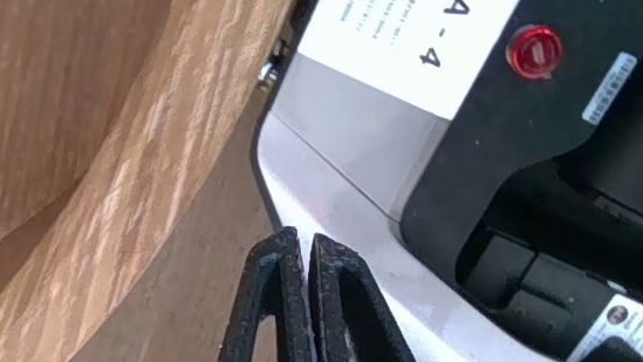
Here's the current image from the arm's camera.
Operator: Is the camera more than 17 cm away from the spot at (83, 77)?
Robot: yes
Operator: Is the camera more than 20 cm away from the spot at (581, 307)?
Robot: yes
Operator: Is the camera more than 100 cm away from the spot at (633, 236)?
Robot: no
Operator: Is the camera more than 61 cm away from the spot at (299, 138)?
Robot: no
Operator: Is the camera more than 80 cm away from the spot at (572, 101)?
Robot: no
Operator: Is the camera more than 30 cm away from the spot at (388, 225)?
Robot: yes
